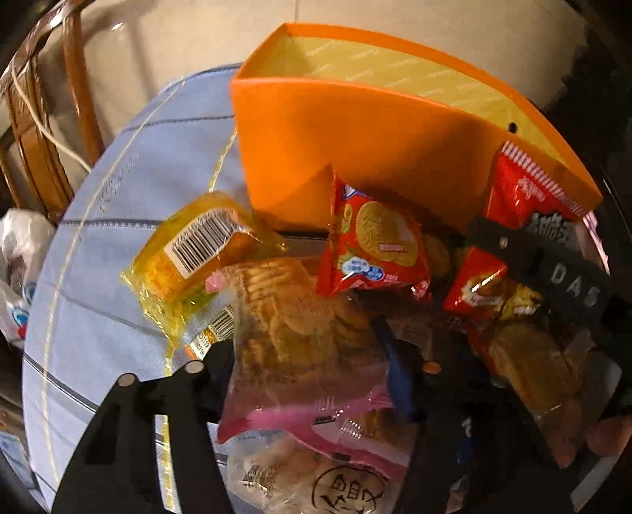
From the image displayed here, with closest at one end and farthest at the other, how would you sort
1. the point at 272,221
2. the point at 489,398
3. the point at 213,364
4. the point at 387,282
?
the point at 489,398 → the point at 213,364 → the point at 387,282 → the point at 272,221

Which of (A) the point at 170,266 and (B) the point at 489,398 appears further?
(A) the point at 170,266

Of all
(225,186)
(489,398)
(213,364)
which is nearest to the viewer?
(489,398)

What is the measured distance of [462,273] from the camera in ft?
0.36

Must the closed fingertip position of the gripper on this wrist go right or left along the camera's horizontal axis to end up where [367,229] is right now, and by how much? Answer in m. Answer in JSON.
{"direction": "right", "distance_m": 0.025}

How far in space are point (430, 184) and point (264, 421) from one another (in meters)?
0.14

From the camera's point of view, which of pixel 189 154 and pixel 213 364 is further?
pixel 189 154

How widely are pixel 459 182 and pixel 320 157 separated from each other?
0.258 feet

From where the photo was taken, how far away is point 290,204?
14.2 centimetres

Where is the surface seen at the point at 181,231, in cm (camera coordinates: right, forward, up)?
(-6.9, 11.5, 1.6)

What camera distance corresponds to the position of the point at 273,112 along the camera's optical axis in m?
0.09

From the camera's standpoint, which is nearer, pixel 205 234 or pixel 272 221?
pixel 205 234

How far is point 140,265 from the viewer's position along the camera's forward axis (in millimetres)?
112

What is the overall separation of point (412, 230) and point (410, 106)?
0.06 metres

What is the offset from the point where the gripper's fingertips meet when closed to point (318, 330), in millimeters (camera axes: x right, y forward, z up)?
(3, -36, 7)

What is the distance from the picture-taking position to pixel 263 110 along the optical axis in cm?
8.3

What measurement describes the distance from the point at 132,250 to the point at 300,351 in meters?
0.16

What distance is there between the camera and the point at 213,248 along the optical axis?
11.7cm

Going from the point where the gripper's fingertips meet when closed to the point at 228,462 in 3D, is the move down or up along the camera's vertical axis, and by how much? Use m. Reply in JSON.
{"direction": "down", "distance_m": 0.081}

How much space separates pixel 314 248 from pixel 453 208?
98mm

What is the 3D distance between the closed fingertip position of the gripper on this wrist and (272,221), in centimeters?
7.2

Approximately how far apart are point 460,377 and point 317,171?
0.366 ft

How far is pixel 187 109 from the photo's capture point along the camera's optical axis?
0.25 meters

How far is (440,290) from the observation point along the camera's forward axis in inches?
5.76

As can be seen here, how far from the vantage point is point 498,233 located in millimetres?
87

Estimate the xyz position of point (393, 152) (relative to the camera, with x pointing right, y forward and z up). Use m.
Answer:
(0.039, 0.102, 0.052)

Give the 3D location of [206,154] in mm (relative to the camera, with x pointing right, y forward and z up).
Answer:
(-103, 207, 106)
